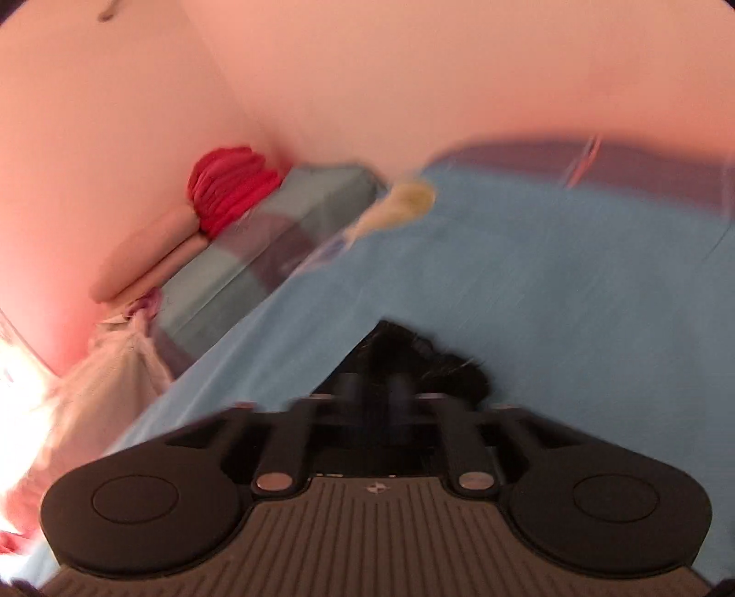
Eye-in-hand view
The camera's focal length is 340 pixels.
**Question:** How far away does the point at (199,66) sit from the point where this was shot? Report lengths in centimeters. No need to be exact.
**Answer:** The point at (199,66) is at a depth of 100 cm.

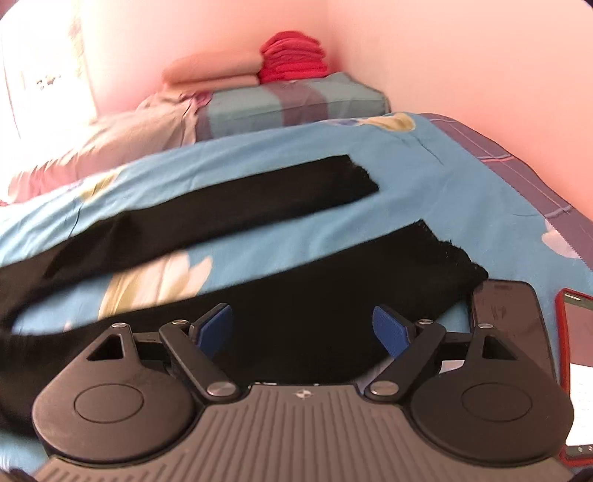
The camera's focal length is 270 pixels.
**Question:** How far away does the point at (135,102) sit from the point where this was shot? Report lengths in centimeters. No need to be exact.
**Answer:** The point at (135,102) is at a depth of 117 cm.

